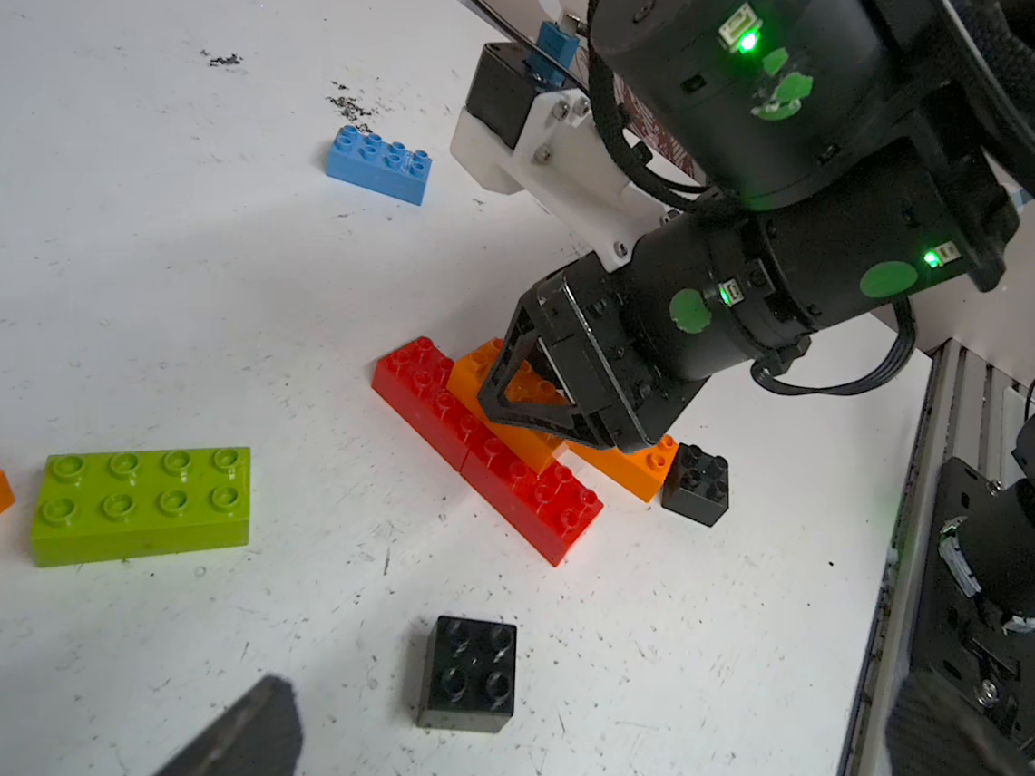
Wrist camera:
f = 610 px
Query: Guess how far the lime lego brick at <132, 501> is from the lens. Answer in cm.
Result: Approx. 21.5 cm.
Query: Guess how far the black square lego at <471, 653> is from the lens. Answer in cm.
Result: Approx. 22.9 cm.
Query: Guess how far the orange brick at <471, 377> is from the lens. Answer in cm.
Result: Approx. 30.1 cm.
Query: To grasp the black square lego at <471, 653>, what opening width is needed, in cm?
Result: Approx. 3.3 cm.
